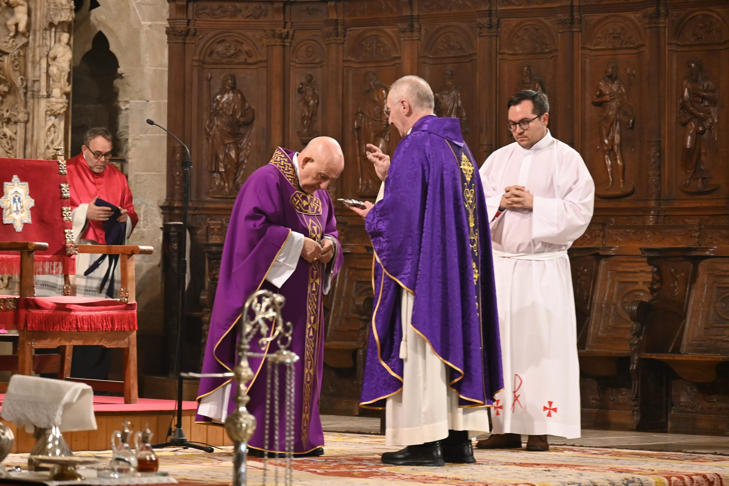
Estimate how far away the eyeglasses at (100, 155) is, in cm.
1735.2
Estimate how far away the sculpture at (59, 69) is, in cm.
1790.0
